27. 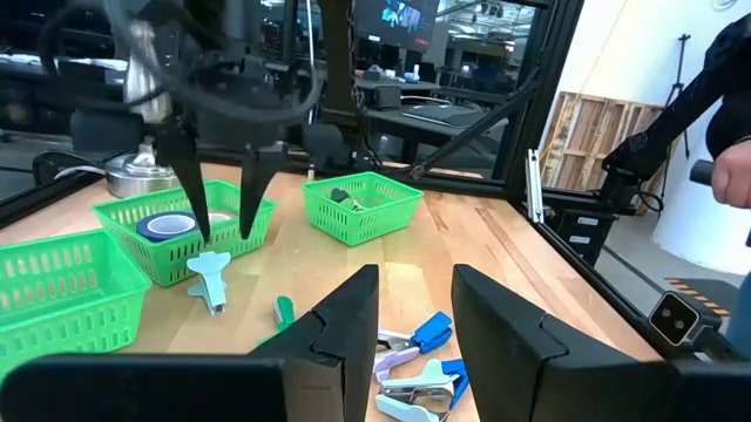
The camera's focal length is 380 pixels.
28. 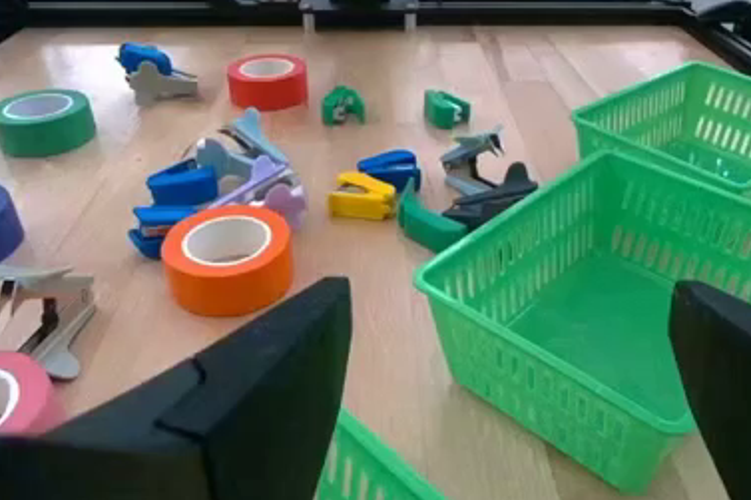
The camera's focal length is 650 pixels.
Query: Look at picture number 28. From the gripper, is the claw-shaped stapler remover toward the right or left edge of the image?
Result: left
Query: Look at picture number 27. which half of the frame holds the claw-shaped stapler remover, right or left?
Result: left
